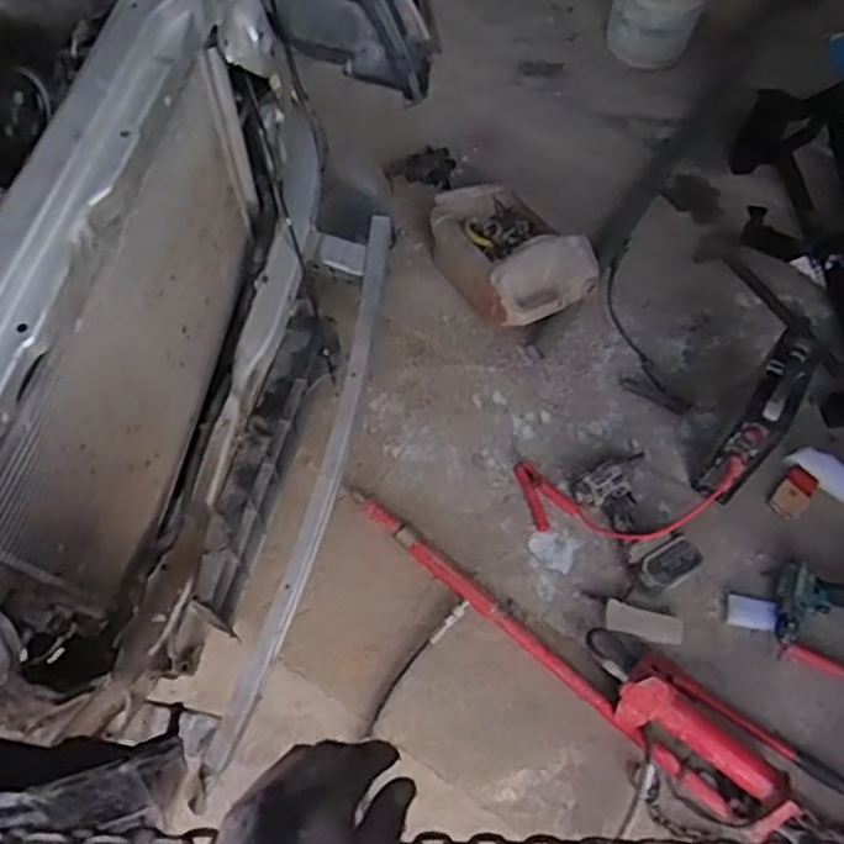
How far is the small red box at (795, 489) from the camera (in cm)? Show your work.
Endpoints: (808, 473), (777, 514)
Physical size ≈ 9.9 cm
Size in the image = √((808 - 777)² + (514 - 473)²) = 51 px
Focal length ≈ 790 px
Distance from the camera = focal length × physical size / size in the image = 790 × 9.9 / 51 = 153.4 cm
